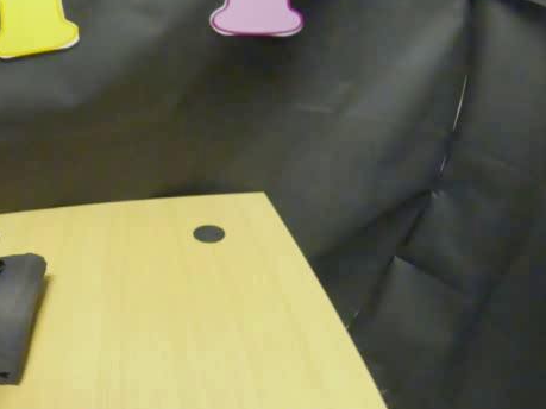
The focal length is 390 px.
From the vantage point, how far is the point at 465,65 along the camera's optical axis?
68.9 cm

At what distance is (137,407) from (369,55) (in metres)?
0.727

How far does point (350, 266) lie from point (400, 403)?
1.453 feet

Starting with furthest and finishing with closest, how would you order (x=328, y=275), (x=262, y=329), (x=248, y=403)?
1. (x=328, y=275)
2. (x=262, y=329)
3. (x=248, y=403)

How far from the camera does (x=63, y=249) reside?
579 mm

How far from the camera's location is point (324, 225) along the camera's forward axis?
0.811 meters

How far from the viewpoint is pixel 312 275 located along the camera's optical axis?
59.6 cm

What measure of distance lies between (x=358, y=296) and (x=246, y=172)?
479mm

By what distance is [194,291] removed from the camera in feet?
1.739

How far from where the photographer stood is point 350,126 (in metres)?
0.711

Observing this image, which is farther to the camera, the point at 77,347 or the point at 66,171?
the point at 66,171

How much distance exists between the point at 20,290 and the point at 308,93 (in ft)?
1.929

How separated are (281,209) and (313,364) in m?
0.399

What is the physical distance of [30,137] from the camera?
57.1cm

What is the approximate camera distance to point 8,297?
1.313 feet

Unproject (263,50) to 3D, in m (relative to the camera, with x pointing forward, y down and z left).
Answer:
(0.606, -0.298, 0.002)

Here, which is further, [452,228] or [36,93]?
[452,228]

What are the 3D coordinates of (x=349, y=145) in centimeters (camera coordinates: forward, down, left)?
(73.1, -13.2, -15.0)

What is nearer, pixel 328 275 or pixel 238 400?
pixel 238 400

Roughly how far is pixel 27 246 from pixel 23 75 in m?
0.350

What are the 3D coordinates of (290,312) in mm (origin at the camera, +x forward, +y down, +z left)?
(518, 168, -28)

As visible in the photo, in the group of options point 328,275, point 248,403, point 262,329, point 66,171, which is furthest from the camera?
point 328,275

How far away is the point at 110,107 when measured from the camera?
1.938 ft
